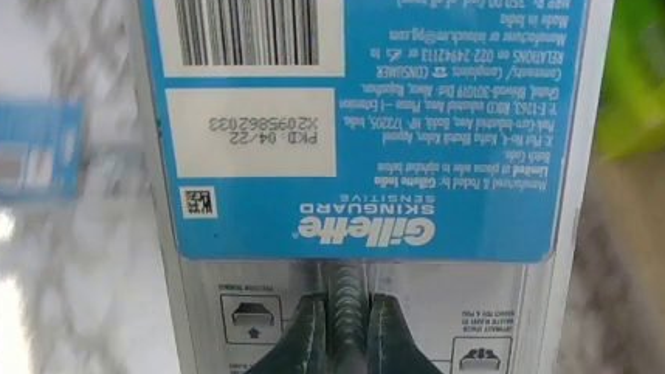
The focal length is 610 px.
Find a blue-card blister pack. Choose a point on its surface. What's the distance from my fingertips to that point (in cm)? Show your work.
Where the fingertips would meet: at (354, 310), depth ≈ 14.9 cm
Blue-card blister pack: at (369, 33), depth ≈ 10.6 cm
Forward = object depth − fingertip depth = 10.6 − 14.9 = -4.3 cm
Right of the fingertips ≈ 0.4 cm
Down from the fingertips ≈ -5.4 cm
Straight-line distance = √(forward² + right² + down²) = √((-4.3)² + 0.4² + (-5.4)²) = 6.9 cm
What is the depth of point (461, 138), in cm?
11.5
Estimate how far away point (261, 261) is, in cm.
13.1
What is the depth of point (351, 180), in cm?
11.9
